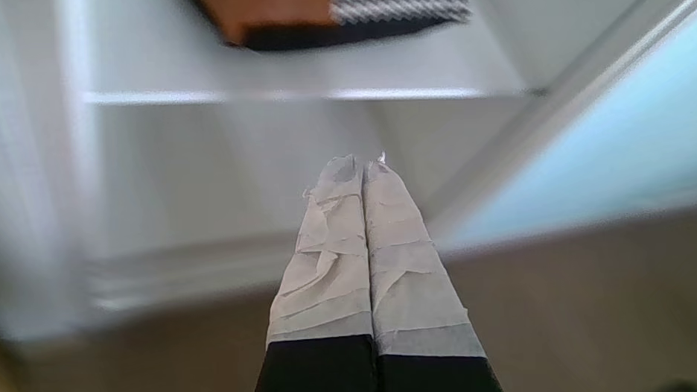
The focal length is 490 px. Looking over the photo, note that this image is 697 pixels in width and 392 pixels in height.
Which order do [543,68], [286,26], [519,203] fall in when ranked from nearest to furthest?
[286,26] → [543,68] → [519,203]

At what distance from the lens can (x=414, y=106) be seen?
3.880 feet

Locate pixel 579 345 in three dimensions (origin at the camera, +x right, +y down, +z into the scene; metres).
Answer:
(0.599, 0.389, 1.301)

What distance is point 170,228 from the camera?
94.5 cm

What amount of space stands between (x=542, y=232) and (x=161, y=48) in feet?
3.988

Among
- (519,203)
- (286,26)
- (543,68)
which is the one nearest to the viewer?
(286,26)

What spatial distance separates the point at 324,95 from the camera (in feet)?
2.256

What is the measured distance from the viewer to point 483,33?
3.007 ft

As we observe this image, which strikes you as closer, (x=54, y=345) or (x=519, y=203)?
(x=54, y=345)

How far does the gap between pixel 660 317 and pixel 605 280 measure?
0.605 ft

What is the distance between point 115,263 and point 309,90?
512mm

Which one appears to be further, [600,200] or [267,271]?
[600,200]

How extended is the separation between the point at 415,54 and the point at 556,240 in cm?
90.3

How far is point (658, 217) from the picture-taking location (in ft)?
5.462

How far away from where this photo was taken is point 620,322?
1.387 m

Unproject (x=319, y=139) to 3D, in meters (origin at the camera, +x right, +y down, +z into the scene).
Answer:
(-0.075, -0.139, 1.200)

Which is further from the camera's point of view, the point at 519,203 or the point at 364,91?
the point at 519,203

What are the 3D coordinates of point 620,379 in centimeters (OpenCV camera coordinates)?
(69.9, 47.4, 129.5)

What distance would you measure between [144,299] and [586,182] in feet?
3.394

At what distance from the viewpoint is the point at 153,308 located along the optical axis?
889 millimetres

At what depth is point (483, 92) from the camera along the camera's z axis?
2.638 ft

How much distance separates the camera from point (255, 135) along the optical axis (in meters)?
1.137

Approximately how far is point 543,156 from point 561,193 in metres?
0.301
